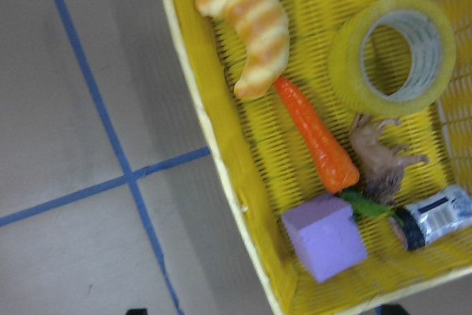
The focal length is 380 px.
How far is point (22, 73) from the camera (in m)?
0.406
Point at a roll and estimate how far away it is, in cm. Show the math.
Pixel: (416, 17)
Opposite edges: (329, 56), (455, 56)
Span in pixels = 455 - 329 = 126 px
Real span ≈ 11.7 cm
Distance from the camera = focal length × real span / span in pixels = 380 × 11.7 / 126 = 35.3 cm
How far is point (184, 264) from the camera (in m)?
0.462
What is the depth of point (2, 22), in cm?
39.4
